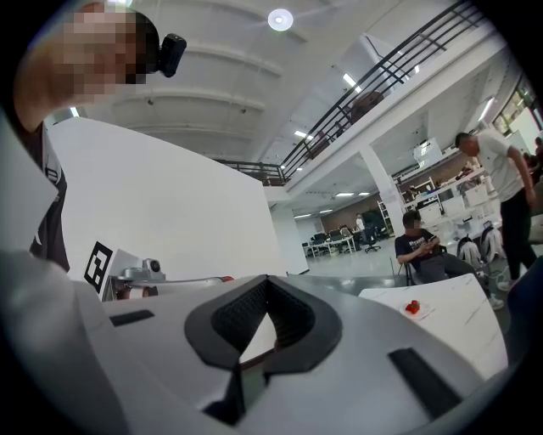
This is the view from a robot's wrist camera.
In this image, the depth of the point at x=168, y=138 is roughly 401.9 cm.
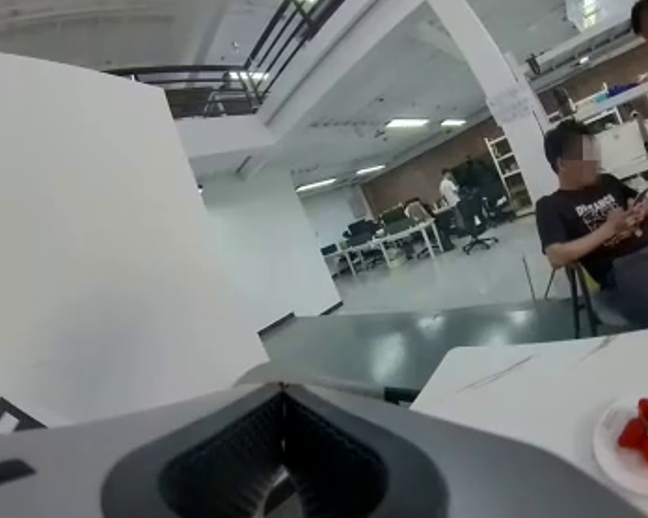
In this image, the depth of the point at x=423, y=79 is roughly 331.5 cm.
